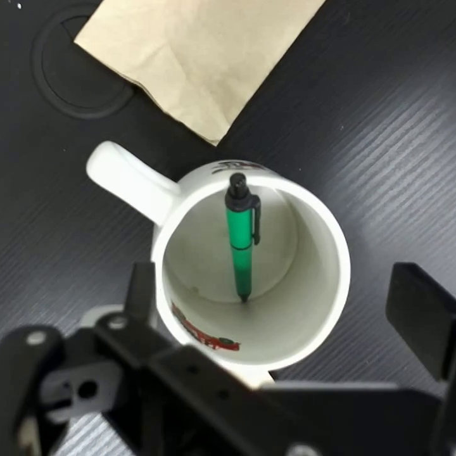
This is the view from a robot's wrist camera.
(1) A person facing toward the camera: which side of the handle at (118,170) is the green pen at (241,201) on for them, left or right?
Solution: left
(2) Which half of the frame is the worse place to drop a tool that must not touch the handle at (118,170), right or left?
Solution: left
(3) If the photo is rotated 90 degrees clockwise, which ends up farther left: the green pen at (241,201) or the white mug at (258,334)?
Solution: the white mug
